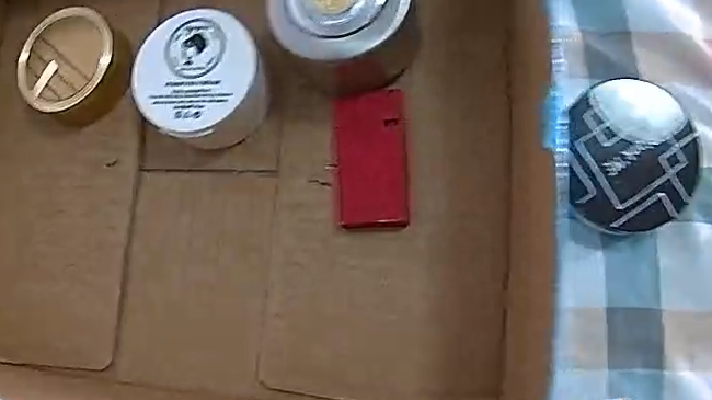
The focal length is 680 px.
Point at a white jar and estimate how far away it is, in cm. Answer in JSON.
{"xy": [201, 78], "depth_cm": 32.7}
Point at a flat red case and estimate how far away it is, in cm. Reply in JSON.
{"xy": [372, 174], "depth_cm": 32.4}
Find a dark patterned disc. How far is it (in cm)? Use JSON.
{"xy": [633, 155], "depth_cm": 28.4}
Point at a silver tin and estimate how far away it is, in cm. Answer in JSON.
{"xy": [343, 4], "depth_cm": 29.4}
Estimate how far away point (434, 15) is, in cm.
33.8
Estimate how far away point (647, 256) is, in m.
0.293
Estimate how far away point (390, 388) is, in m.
0.310
